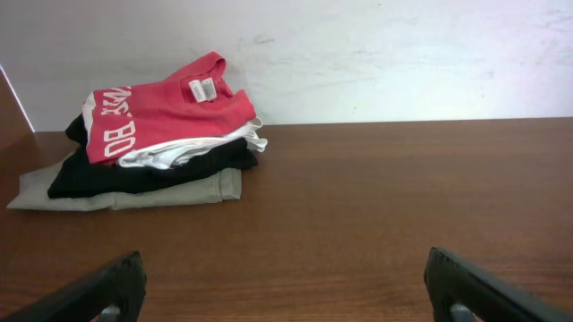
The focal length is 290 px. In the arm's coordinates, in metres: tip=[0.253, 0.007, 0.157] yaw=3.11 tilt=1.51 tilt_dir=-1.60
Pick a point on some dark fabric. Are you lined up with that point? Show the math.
Dark fabric: at (84, 180)
Spot straight below the gripper: below the image
Offset right in the image ≈ -0.266 m
Offset up in the image ≈ 0.244 m
Image right, in the arm's axes = (cos(yaw), sin(yaw)) = (cos(3.11), sin(3.11)) = (-1.000, 0.032)
Image up, in the arm's axes = (-sin(yaw), cos(yaw)) = (-0.032, -1.000)
Move = offset right * image right + offset up * image up = -0.266 * (-1.000, 0.032) + 0.244 * (-0.032, -1.000) = (0.258, -0.253) m
Goal = tip + move = (0.253, 0.007) + (0.258, -0.253) = (0.511, -0.246) m
Length of the move = sqrt(0.258^2 + (-0.253)^2) = 0.361 m
Lined up (within 0.02 m)? 0.361 >= 0.02, so no
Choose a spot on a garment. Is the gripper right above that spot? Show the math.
Garment: at (167, 155)
Spot straight below the gripper: below the image
Offset right in the image ≈ -0.165 m
Offset up in the image ≈ 0.278 m
Image right, in the arm's axes = (cos(yaw), sin(yaw)) = (cos(3.11), sin(3.11)) = (-1.000, 0.032)
Image up, in the arm's axes = (-sin(yaw), cos(yaw)) = (-0.032, -1.000)
Move = offset right * image right + offset up * image up = -0.165 * (-1.000, 0.032) + 0.278 * (-0.032, -1.000) = (0.156, -0.283) m
Goal = tip + move = (0.253, 0.007) + (0.156, -0.283) = (0.409, -0.276) m
Length of the move = sqrt(0.156^2 + (-0.283)^2) = 0.323 m
Lined up (within 0.02 m)? 0.323 >= 0.02, so no
